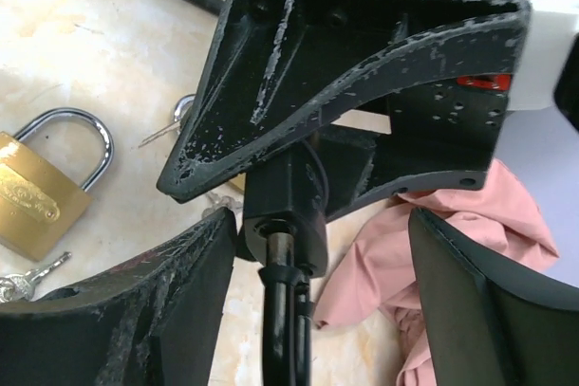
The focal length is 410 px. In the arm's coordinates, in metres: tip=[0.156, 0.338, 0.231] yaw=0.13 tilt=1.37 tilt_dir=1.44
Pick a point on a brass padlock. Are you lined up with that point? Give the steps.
Brass padlock: at (8, 192)
Spot straight below the gripper: (70, 263)
Error right in the image ≈ -0.048 m
Error up in the image ≈ 0.035 m
Image right, in the arm's axes = (cos(yaw), sin(yaw)) = (cos(0.13), sin(0.13)) = (0.992, 0.130)
Image up, in the arm's axes = (-sin(yaw), cos(yaw)) = (-0.130, 0.992)
Move = error right * image right + error up * image up = -0.048 * (0.992, 0.130) + 0.035 * (-0.130, 0.992) = (-0.052, 0.028) m
Target = tip + move = (0.156, 0.338) + (-0.052, 0.028) = (0.104, 0.366) m
Distance to move = sqrt((-0.052)^2 + 0.028^2) = 0.059 m
Lined up (within 0.02 m)? 0.059 >= 0.02, so no
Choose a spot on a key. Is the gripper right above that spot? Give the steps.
Key: at (15, 290)
Spot straight below the gripper: (70, 263)
Error right in the image ≈ -0.026 m
Error up in the image ≈ -0.019 m
Image right, in the arm's axes = (cos(yaw), sin(yaw)) = (cos(0.13), sin(0.13)) = (0.992, 0.130)
Image up, in the arm's axes = (-sin(yaw), cos(yaw)) = (-0.130, 0.992)
Move = error right * image right + error up * image up = -0.026 * (0.992, 0.130) + (-0.019) * (-0.130, 0.992) = (-0.023, -0.022) m
Target = tip + move = (0.156, 0.338) + (-0.023, -0.022) = (0.133, 0.316) m
Distance to move = sqrt((-0.023)^2 + (-0.022)^2) = 0.032 m
Lined up (within 0.02 m)? 0.032 >= 0.02, so no
